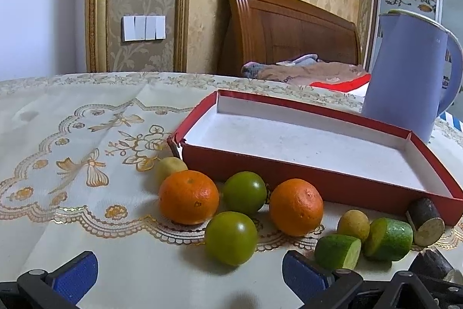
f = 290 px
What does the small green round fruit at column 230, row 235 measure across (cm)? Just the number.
3.3

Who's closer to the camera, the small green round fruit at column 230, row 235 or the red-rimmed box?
small green round fruit

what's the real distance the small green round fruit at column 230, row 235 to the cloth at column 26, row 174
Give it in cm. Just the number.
21.3

